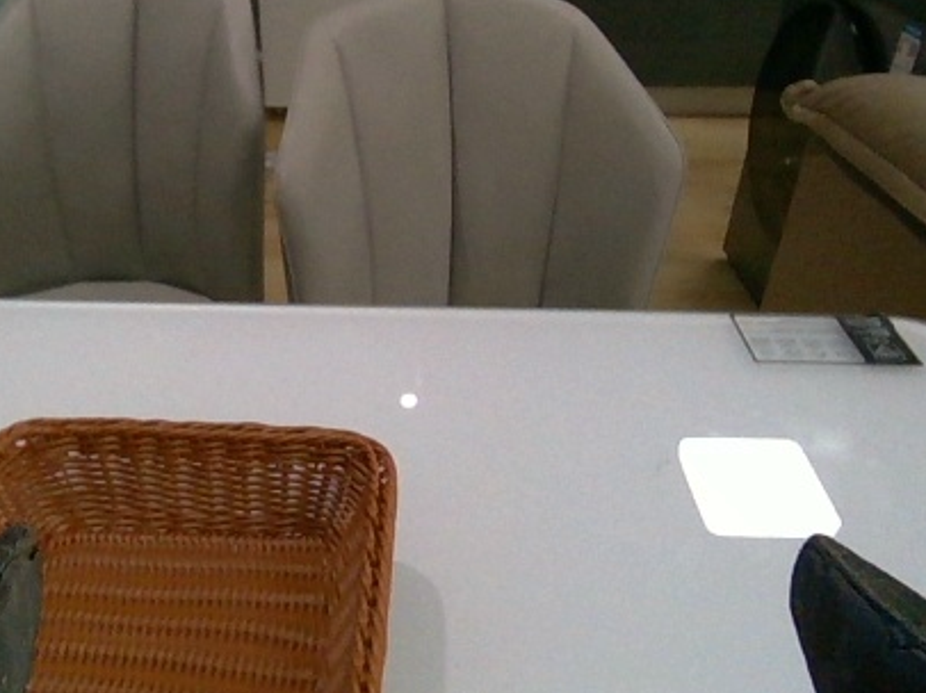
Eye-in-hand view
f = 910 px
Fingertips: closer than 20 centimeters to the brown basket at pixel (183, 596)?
No
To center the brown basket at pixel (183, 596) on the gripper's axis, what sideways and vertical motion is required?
9.8 centimeters to the left, then 30.1 centimeters down
